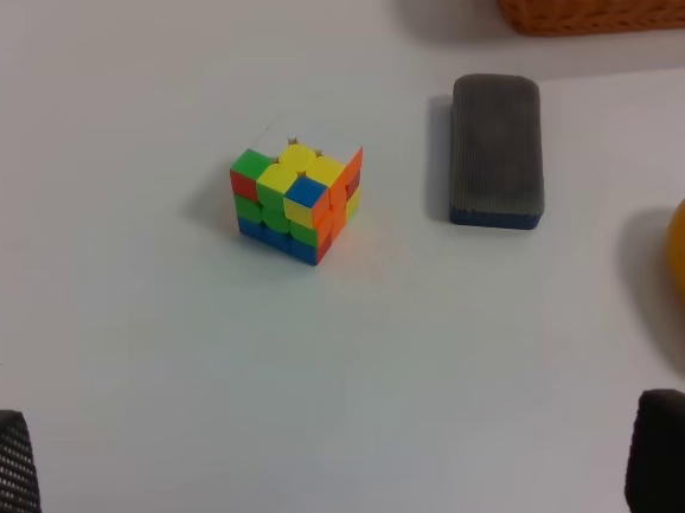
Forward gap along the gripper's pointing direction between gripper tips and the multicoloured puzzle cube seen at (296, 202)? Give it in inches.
8.1 in
